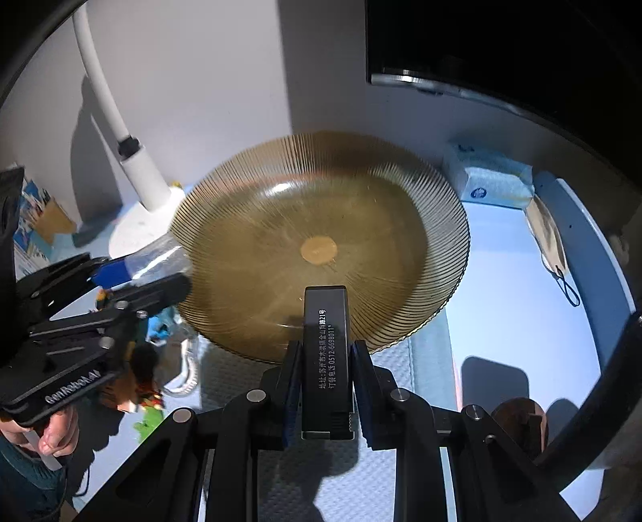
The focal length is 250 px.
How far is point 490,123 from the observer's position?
259 millimetres

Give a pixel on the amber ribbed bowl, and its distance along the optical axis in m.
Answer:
(321, 224), 0.278 m

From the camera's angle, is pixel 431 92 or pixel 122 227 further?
pixel 122 227

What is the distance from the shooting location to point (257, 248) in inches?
10.31

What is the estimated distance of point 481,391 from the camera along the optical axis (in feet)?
0.58

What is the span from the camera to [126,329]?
0.295 feet

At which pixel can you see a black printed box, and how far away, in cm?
(326,353), 11.5 cm

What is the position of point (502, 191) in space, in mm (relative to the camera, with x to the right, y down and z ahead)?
(260, -135, 274)

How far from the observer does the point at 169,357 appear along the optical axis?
0.19m

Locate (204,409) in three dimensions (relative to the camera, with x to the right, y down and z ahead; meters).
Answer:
(-0.106, 0.112, 0.183)

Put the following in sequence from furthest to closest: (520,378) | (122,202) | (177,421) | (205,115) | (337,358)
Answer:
(122,202), (205,115), (520,378), (337,358), (177,421)

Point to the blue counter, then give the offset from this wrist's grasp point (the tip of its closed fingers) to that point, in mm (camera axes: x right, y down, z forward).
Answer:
(509, 281), offset (219, -40, 105)

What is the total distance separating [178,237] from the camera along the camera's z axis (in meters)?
0.20

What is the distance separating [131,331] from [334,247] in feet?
0.69

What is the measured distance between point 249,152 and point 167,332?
0.733 feet

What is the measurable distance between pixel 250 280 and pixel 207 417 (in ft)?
0.59

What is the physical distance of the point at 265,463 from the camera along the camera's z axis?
0.16 metres

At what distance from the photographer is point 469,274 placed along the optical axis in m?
0.24

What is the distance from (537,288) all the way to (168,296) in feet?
1.22

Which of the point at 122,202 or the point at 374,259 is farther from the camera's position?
the point at 122,202
